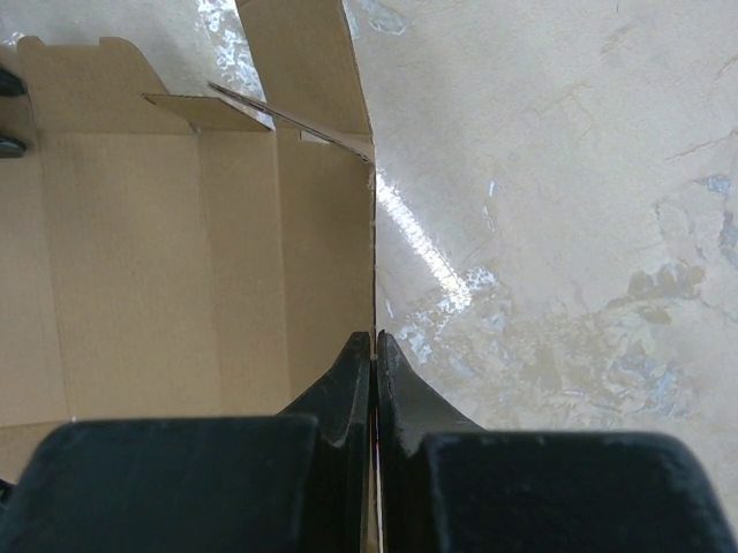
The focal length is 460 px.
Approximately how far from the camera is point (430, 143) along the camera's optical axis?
0.27 metres

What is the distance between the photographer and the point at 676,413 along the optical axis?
1.114 ft

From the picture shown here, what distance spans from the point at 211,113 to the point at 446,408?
0.670 ft

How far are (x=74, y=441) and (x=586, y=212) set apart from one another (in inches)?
12.25

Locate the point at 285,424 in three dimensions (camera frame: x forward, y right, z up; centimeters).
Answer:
(3.4, -0.7, -1.0)

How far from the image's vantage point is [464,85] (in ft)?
0.88

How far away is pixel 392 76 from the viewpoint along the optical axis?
26.0cm

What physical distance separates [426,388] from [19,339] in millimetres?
276

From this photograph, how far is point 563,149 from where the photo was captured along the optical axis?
28.3cm

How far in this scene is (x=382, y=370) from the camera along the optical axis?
0.10 metres

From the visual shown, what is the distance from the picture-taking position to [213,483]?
0.03m

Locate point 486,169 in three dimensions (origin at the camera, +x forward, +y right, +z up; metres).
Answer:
(0.280, 0.067, 0.070)

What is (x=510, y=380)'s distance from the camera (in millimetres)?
315

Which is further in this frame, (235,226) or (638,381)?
(638,381)

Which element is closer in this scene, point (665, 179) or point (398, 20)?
point (398, 20)

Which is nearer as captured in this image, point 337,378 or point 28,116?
point 337,378

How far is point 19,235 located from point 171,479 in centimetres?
28.8

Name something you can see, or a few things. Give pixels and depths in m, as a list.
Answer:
- paper box (151, 255): 0.255 m
